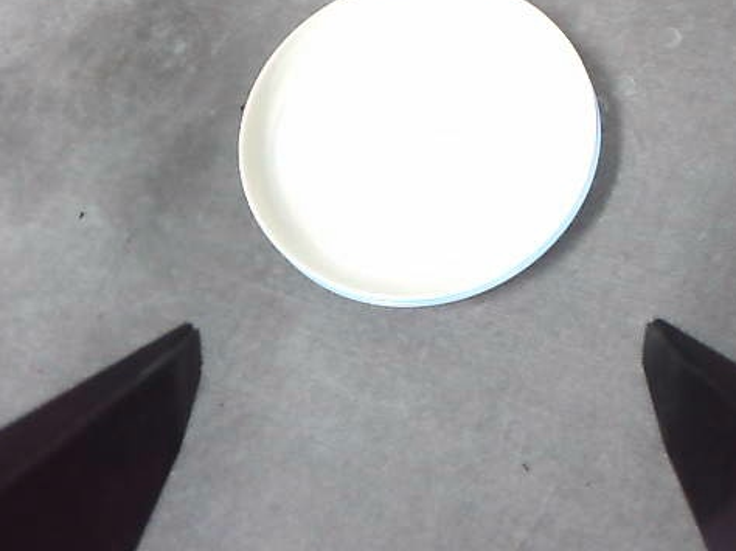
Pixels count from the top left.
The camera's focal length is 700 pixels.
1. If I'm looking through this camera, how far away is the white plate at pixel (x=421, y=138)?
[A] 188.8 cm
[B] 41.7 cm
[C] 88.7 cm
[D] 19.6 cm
[B]
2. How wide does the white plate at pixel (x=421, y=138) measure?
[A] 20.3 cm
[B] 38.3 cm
[A]
